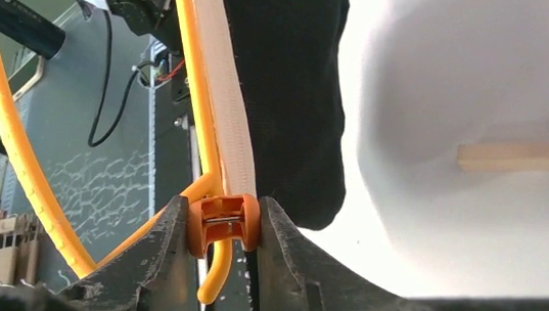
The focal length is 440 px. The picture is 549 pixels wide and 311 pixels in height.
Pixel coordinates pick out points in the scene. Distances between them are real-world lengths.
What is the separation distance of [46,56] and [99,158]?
38.1cm

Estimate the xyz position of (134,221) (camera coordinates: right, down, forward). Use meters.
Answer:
(-0.171, 0.080, 0.522)

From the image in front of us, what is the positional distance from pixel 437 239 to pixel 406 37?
190 mm

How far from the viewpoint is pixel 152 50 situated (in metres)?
0.650

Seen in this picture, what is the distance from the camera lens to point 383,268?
34.9 centimetres

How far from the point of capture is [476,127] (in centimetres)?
35.5

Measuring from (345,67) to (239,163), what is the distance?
305mm

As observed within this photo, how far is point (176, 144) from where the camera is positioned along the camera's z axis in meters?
0.534

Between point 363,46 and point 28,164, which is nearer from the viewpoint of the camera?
point 28,164

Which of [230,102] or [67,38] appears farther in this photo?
[67,38]

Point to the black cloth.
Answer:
(284, 63)

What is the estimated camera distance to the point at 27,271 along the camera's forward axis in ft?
1.896

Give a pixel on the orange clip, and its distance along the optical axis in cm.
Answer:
(224, 220), 13.3 cm

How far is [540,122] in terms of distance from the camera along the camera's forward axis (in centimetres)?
33.2

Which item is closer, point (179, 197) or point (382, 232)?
point (179, 197)

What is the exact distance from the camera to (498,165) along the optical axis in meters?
0.330

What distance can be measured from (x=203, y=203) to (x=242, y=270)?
298 millimetres

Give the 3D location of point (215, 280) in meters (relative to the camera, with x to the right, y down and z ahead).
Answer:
(-0.020, 0.042, 0.147)

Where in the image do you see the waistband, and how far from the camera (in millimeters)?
(228, 135), 166 millimeters

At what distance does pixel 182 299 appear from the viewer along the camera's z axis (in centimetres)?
10.3
